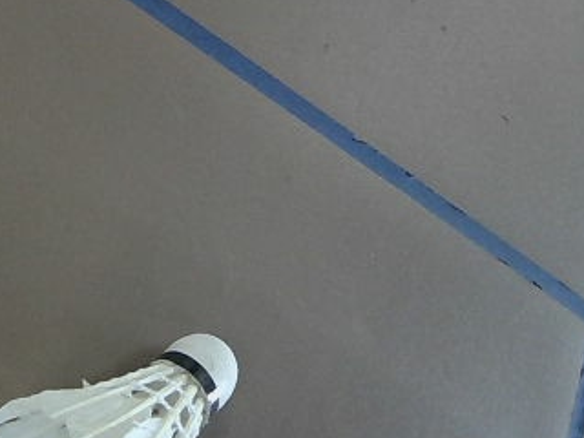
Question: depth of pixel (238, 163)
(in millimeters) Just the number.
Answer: 339

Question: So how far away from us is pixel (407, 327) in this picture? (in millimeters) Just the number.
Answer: 377

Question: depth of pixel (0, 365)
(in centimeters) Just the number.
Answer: 27.4

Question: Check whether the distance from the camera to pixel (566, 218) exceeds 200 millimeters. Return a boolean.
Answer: true

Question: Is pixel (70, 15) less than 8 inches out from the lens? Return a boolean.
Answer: false

